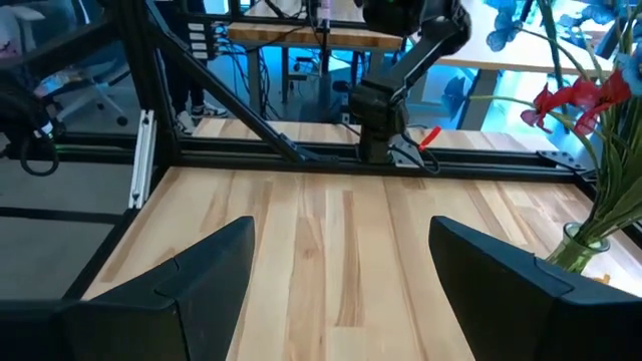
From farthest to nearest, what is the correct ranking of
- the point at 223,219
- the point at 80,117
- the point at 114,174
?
the point at 80,117, the point at 114,174, the point at 223,219

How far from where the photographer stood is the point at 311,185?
0.547 m

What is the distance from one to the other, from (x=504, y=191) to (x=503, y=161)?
0.266ft

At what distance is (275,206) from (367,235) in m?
0.147

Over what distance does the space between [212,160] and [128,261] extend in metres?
0.218

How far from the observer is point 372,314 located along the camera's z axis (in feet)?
1.186

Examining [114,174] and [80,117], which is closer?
[114,174]

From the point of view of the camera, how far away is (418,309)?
0.368 m

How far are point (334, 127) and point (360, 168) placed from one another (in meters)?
0.174

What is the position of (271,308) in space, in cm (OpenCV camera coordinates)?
(-5.3, 14.5, 36.2)

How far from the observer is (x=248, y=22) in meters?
1.521

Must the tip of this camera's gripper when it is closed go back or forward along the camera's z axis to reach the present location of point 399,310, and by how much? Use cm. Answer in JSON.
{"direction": "forward", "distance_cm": 25.7}

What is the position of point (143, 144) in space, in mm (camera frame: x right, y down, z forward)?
(-272, -52, 502)

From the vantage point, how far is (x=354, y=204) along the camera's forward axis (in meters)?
0.513

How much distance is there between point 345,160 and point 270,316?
30.5cm

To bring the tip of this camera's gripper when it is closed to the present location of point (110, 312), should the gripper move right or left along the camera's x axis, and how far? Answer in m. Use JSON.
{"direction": "left", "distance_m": 0.038}

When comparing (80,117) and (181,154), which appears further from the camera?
(80,117)

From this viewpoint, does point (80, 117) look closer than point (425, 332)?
No

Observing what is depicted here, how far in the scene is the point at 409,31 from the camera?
439mm

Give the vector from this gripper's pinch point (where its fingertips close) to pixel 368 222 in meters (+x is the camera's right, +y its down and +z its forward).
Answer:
(0.062, 0.046, 0.371)

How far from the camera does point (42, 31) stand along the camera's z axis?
7.093ft

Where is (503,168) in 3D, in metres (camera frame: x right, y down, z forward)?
(0.331, -0.017, 0.583)

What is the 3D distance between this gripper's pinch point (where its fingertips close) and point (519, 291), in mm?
53

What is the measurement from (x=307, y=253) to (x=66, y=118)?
2.893m

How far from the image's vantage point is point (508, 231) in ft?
1.564

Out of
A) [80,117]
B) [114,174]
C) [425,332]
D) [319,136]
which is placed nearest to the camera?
[425,332]

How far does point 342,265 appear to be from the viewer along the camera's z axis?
0.415m
